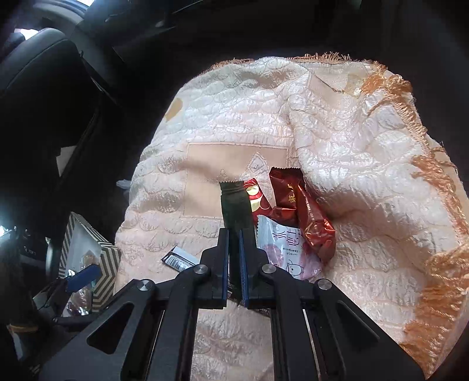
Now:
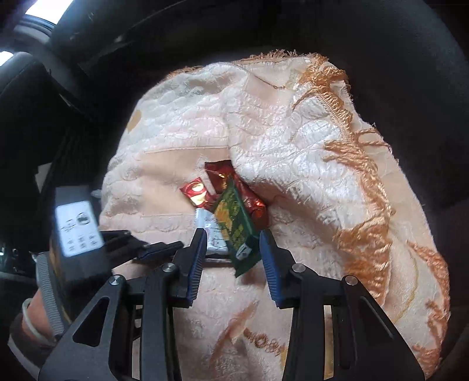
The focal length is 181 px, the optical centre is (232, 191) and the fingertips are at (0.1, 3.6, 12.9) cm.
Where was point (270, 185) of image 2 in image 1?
[353, 198]
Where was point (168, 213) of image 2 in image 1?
[214, 216]
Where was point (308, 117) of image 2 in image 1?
[384, 126]
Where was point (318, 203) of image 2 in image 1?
[414, 224]
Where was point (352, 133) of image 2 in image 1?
[430, 150]
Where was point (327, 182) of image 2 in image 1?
[420, 201]
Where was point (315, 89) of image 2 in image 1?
[391, 97]
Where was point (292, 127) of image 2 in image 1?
[369, 134]
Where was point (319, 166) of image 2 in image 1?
[409, 183]
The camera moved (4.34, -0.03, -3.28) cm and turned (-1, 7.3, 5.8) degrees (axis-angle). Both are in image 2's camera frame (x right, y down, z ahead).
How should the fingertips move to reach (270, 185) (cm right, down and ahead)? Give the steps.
Same point in image 1: (353, 198)
Lens distortion: too large to triangulate
Depth by eye ≈ 15.8 cm
Right of the camera = (x - centre x) × depth / focal length = (270 - 232) × 15.8 / 181 = 3.3 cm
Down from the camera = (y - centre y) × depth / focal length = (185 - 191) × 15.8 / 181 = -0.5 cm
From the fingertips = (right, down, depth) - fingertips = (3.3, -0.5, 15.8) - (0.1, 3.6, 12.9) = (3.2, -4.1, 2.9) cm
Between the fingers? no
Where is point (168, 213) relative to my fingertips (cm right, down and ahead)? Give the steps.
Same point in image 1: (214, 216)
Lens distortion: too large to triangulate
Depth by eye ≈ 24.3 cm
Right of the camera ≈ -9.0 cm
Down from the camera ≈ 3.2 cm
From the fingertips = (right, down, depth) - fingertips = (-9.0, 3.2, 24.3) - (0.1, 3.6, 12.9) = (-9.1, -0.4, 11.4) cm
Between the fingers? no
